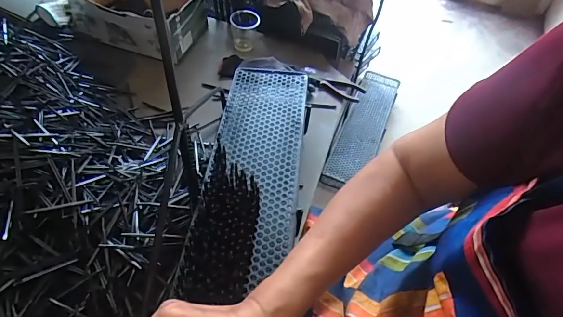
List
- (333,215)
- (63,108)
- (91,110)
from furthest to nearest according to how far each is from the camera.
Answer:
(91,110)
(63,108)
(333,215)

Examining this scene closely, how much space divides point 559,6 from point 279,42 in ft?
6.356

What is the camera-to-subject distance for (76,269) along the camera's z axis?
1.600 feet

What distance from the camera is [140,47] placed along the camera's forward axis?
0.840 meters

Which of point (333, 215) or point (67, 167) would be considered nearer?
point (333, 215)

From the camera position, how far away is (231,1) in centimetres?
93.1

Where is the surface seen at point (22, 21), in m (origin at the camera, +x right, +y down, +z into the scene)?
(-0.606, -0.320, 0.817)

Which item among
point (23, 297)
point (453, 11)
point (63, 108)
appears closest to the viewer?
point (23, 297)

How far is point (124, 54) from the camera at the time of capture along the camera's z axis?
33.65 inches

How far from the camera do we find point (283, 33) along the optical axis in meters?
0.872

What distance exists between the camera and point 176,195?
58.2 cm

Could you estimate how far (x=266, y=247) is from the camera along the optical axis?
497mm

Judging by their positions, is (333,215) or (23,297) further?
(23,297)

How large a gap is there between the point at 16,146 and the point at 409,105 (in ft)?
6.366

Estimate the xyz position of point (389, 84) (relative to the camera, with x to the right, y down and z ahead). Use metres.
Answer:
(0.455, -0.316, 1.592)

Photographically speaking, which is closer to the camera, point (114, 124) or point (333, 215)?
point (333, 215)

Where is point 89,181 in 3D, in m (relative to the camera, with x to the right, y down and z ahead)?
(-0.290, 0.035, 0.544)

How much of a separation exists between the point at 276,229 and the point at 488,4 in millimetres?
2295

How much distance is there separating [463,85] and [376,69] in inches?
19.08

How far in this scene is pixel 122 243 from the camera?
0.514 meters

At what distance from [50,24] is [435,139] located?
868 millimetres

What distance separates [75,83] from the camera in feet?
2.351

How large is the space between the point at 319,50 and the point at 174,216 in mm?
559
